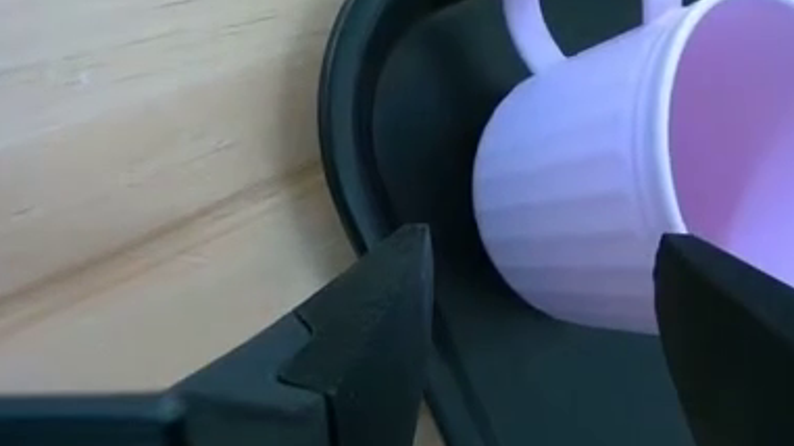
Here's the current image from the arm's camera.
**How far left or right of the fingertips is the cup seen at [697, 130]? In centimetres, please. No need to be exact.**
Right: 6 centimetres

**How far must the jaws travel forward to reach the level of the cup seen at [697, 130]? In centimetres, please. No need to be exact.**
10 centimetres

